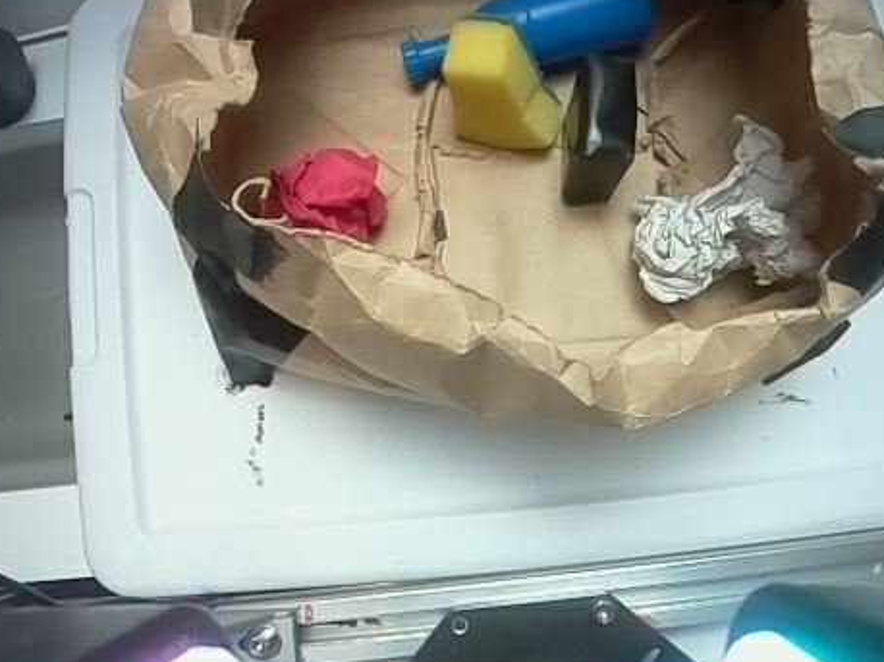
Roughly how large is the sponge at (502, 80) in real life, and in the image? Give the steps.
Physical span: about 5.3 cm
Endpoints: (502, 22), (502, 149)
Apparent span = 149 - 22 = 127 px
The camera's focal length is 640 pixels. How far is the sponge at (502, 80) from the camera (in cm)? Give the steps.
Distance from the camera = focal length * physical span / apparent span = 640 * 5.3 / 127 = 26.7 cm
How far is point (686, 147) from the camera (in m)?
0.282
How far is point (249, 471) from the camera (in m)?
0.274
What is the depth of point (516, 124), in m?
0.266
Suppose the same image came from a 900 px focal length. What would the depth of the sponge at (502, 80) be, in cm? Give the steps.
Distance from the camera = focal length * physical span / apparent span = 900 * 5.3 / 127 = 37.6 cm
